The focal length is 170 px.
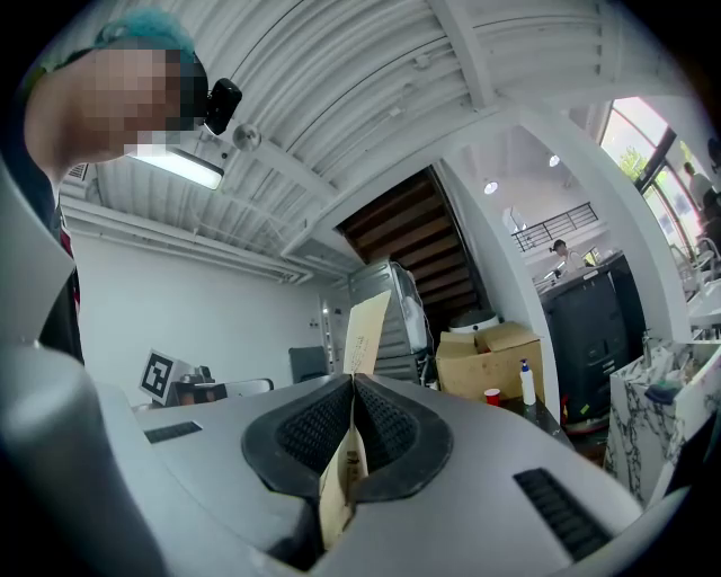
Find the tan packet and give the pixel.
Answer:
[365, 330]

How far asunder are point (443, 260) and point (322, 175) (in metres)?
1.802

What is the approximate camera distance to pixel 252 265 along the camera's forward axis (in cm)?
222.9

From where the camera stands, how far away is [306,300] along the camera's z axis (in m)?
2.943

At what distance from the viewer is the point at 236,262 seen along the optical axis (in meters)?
2.050

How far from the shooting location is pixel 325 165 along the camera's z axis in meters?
1.408

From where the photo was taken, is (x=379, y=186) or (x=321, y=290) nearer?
(x=379, y=186)

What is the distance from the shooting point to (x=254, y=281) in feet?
7.562

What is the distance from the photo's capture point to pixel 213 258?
1.826 metres

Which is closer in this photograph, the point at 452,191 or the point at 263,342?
the point at 452,191

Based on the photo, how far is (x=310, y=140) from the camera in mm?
1157

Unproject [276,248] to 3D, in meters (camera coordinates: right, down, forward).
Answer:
(-1.261, -0.582, 2.373)

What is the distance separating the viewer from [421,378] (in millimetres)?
1103

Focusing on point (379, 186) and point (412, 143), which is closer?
point (412, 143)

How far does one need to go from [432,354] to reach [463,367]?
670mm

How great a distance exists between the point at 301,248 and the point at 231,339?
1550 millimetres

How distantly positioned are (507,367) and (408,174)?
1643 millimetres

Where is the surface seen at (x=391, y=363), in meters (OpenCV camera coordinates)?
(0.239, 0.593, 1.250)
